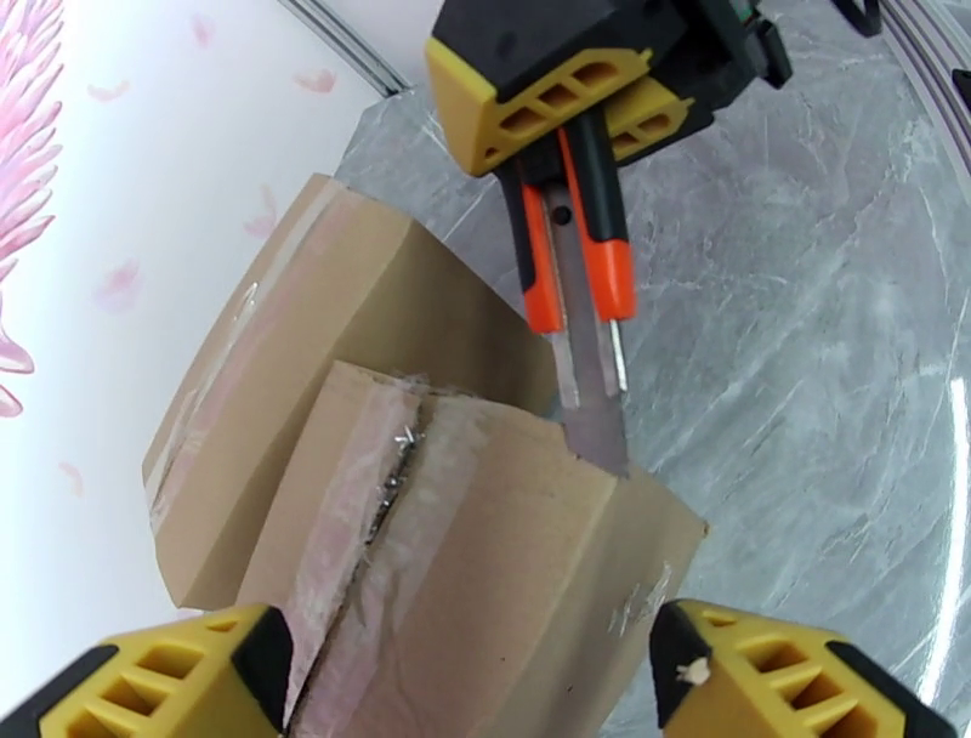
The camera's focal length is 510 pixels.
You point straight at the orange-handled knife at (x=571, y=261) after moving 0.9in to the right and 2.0in up.
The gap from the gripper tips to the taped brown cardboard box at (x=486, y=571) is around 1.9in.
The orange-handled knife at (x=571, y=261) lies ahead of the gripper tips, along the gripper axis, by 2.8in.
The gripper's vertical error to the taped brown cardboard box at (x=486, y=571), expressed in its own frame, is 1.0in down.
